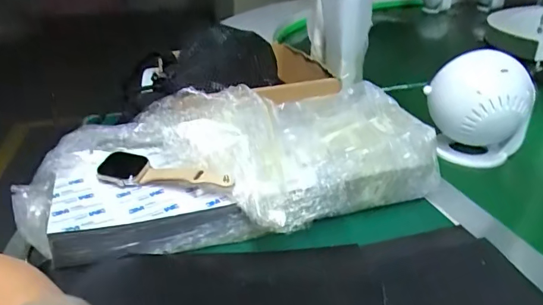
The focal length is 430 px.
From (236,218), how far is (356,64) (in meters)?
0.331

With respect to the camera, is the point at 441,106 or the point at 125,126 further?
the point at 441,106

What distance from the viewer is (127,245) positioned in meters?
0.343

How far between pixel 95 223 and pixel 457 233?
30.3 centimetres

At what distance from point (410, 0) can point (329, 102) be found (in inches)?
56.86

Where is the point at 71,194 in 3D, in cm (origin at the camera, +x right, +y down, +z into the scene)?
(-17.0, 3.6, 36.4)

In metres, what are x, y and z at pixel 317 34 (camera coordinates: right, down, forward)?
(0.068, -0.174, 0.629)

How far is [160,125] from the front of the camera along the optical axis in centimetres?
40.9

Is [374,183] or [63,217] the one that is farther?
[374,183]

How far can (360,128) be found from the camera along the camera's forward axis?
0.429m

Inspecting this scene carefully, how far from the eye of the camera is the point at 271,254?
35.6 centimetres

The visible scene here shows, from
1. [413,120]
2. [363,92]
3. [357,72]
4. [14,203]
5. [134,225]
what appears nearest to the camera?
[134,225]

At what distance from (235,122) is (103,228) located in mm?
151

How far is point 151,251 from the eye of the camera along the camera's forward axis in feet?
1.146

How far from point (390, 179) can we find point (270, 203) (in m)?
0.118

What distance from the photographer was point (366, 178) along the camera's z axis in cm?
38.9

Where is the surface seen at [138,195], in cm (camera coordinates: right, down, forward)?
(-11.5, 3.7, 36.8)

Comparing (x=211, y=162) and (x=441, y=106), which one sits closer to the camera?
(x=211, y=162)

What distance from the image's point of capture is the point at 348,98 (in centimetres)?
48.4

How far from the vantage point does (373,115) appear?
43.3 centimetres

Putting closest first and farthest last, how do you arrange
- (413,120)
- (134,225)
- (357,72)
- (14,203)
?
(134,225), (14,203), (413,120), (357,72)

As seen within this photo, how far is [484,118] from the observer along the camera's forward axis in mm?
458

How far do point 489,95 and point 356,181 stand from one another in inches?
7.43
